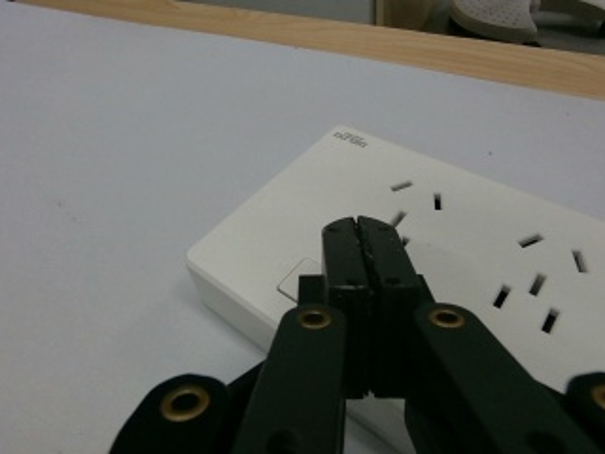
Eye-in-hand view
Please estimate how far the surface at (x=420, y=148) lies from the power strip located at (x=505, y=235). 8.2 centimeters
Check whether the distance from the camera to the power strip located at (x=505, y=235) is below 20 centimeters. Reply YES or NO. YES
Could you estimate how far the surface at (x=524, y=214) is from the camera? 12.6 centimeters
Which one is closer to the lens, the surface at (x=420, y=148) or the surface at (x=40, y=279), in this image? the surface at (x=40, y=279)
